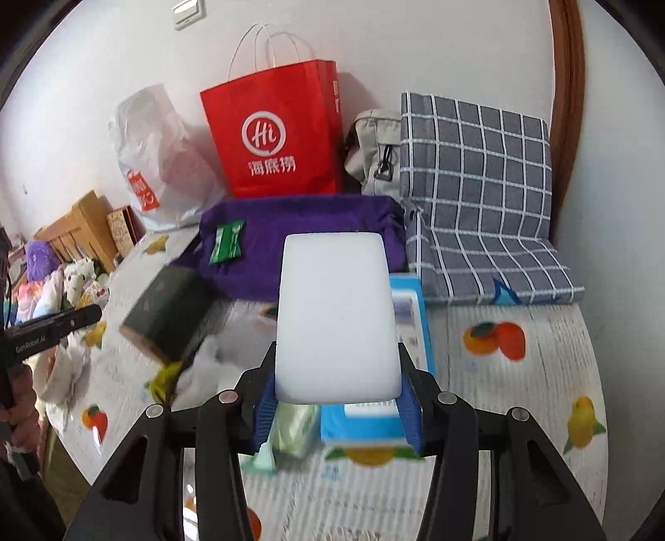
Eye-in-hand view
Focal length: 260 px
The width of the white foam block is 51 millimetres.
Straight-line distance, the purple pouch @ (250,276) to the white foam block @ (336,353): 232 millimetres.
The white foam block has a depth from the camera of 99 millimetres.
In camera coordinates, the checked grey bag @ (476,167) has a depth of 307 millimetres.
